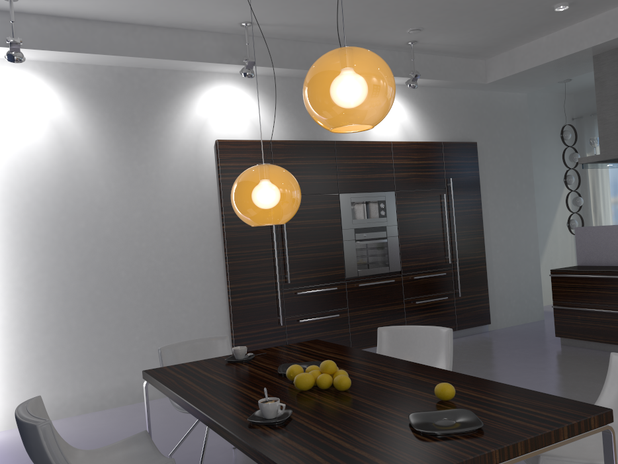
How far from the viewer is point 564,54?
21.4 ft

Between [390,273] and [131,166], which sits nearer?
[131,166]

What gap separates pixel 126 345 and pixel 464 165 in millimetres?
4690

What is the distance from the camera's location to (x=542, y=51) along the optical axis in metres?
6.76

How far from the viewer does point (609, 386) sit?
2712 mm

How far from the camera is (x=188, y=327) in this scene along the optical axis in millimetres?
5803

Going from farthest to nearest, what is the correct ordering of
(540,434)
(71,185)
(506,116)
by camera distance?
(506,116) > (71,185) > (540,434)

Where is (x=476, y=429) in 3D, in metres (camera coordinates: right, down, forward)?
(0.54, 0.64, 1.90)

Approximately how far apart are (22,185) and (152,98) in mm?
1459

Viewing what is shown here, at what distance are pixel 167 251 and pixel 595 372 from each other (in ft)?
13.7

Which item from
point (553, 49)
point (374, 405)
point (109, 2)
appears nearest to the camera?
point (374, 405)

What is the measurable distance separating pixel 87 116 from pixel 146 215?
1.06 m

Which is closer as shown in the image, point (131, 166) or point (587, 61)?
point (131, 166)

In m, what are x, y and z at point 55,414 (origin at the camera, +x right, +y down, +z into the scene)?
(-2.25, 1.62, 5.18)

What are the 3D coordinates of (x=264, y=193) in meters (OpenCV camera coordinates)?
(-0.21, -0.18, 2.81)

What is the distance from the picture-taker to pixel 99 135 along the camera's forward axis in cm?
547

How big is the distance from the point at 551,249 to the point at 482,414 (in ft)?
27.5

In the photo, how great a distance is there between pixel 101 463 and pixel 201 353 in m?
1.32

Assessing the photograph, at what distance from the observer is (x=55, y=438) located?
235cm

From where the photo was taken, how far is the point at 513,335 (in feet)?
24.2

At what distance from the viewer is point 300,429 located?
205 centimetres

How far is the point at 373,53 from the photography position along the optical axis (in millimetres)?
2192
